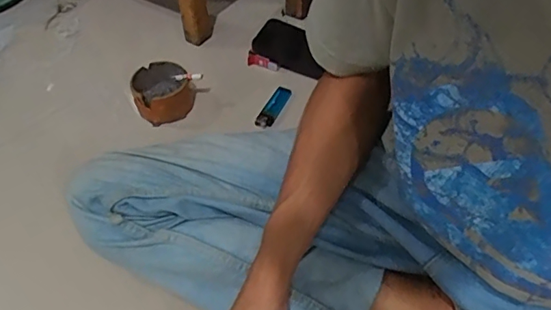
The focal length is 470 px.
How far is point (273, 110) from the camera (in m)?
0.674
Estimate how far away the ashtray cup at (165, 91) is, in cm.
67.2
